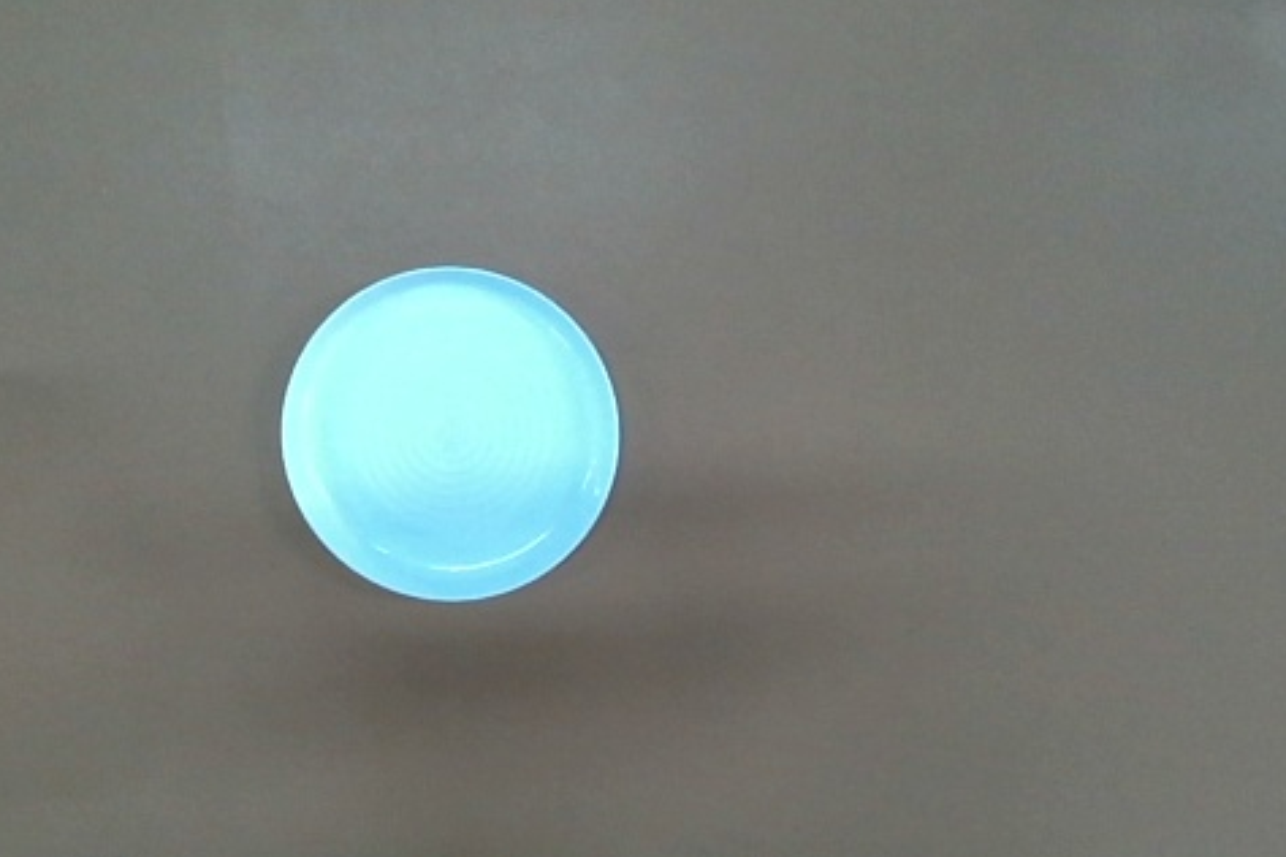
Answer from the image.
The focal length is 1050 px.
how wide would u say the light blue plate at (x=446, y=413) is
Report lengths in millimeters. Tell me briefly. The light blue plate at (x=446, y=413) is roughly 183 millimeters across.
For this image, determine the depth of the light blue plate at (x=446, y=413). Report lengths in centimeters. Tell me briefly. Measured from the camera, the light blue plate at (x=446, y=413) is 58.4 centimeters away.
